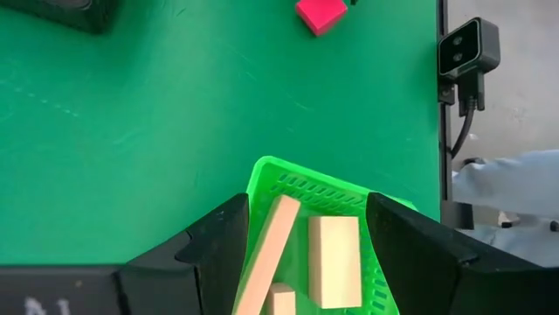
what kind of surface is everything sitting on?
a flat green tabletop
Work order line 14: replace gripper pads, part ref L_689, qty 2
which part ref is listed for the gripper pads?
The part ref for the gripper pads is L_689.
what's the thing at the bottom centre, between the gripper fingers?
a plastic basket with wooden blocks in it
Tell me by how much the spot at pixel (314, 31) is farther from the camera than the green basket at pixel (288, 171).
about 7.6 cm
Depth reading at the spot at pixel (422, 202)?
about 24.3 cm
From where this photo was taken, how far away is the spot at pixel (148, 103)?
about 20.8 cm
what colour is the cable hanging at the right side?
black
